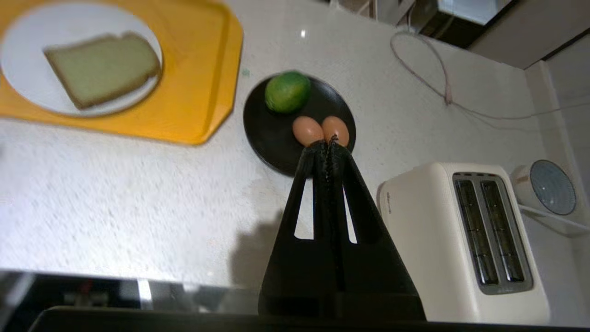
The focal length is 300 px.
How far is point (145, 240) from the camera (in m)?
0.399
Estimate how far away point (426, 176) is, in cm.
40.4
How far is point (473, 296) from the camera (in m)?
0.332
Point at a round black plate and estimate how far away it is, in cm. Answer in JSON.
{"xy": [271, 138], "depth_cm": 49.4}
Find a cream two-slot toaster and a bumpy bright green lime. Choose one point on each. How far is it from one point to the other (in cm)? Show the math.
Cream two-slot toaster: at (465, 239), depth ≈ 35.4 cm
Bumpy bright green lime: at (287, 92), depth ≈ 46.6 cm
Offset across the image ≈ 29.8 cm
Depth offset = 46.6 − 35.4 = 11.2 cm
Total distance = √(offset across the image² + depth offset²) = √(29.8² + 11.2²) = 31.8 cm
